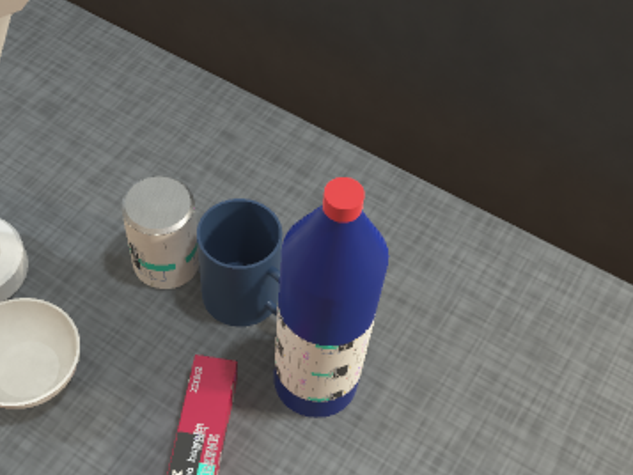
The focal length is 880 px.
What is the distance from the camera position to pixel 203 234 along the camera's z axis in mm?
894

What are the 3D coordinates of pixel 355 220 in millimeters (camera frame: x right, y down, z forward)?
(29, -11, 666)

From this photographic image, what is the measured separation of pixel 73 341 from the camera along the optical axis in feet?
2.896

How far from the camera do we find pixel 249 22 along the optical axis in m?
1.195

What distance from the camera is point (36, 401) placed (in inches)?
32.50

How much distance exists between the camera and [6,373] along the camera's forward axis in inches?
34.86

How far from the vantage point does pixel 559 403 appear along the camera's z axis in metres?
0.913

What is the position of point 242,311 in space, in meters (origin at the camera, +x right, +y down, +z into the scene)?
(-0.078, 0.078, 0.914)

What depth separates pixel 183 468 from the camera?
807mm

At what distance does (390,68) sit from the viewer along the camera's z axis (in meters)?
1.115

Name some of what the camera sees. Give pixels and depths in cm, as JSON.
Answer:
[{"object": "can", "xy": [162, 231], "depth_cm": 87.5}, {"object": "box", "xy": [195, 458], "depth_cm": 81.4}, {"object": "bowl", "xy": [18, 353], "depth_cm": 89.9}, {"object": "bottle", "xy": [327, 302], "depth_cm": 70.0}]
